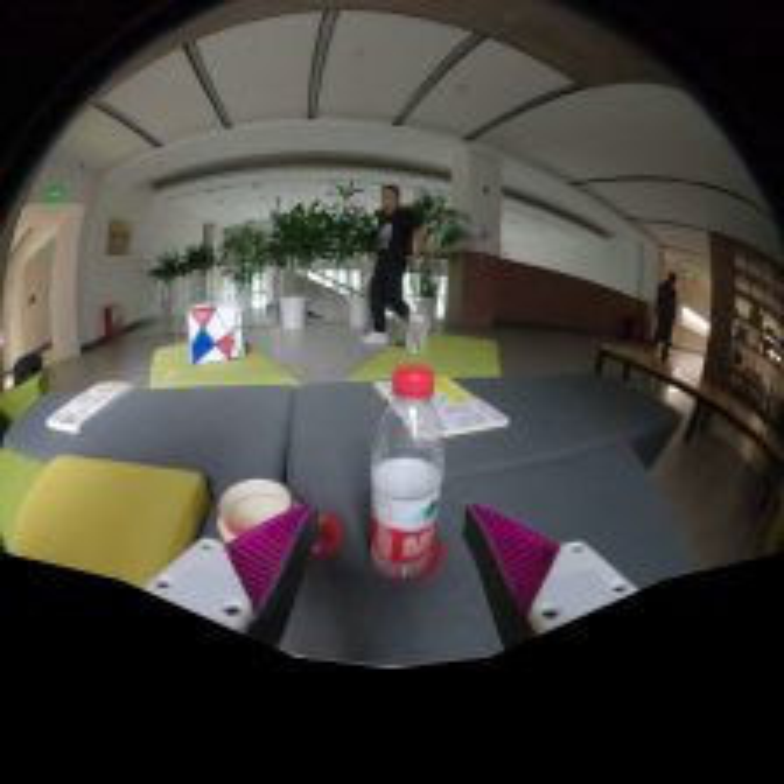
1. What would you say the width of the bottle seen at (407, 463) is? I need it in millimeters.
58mm
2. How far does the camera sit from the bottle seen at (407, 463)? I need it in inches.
9.2in
